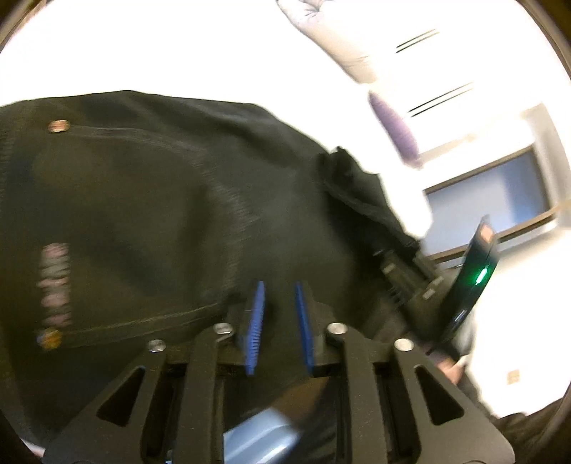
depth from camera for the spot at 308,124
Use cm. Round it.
That's 34 cm.
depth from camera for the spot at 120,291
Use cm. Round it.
That's 10 cm.
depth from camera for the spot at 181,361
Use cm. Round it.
That's 6 cm.
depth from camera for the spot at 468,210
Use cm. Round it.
That's 205 cm.
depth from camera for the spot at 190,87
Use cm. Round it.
That's 19 cm.
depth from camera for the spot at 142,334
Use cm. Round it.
That's 9 cm.
